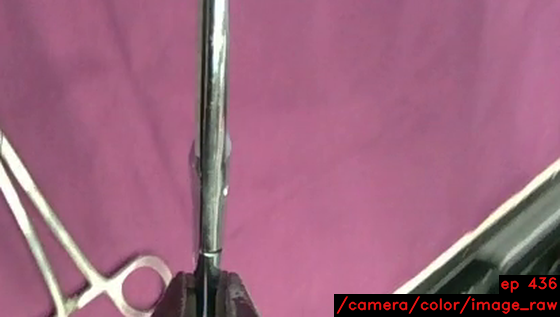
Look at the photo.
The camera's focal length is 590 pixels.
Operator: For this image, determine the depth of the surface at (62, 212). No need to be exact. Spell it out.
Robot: Two hundred millimetres
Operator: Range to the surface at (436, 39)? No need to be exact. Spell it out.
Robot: Three hundred thirteen millimetres
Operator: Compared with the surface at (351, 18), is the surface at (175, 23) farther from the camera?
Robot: Nope
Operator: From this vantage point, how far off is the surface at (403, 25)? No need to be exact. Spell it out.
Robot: Two hundred ninety-four millimetres
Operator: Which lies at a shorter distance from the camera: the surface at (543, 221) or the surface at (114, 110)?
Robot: The surface at (114, 110)
